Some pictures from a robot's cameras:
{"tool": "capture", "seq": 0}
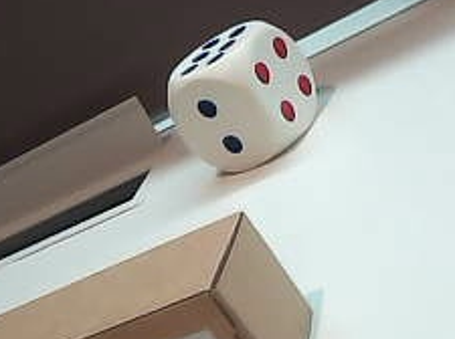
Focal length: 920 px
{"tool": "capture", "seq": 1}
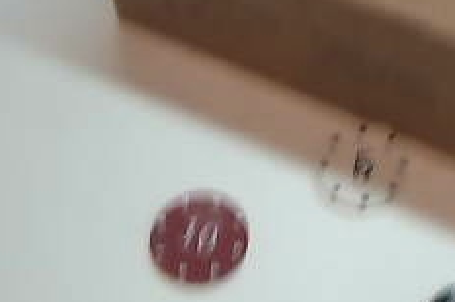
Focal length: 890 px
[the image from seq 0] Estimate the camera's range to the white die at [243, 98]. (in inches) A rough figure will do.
~25 inches
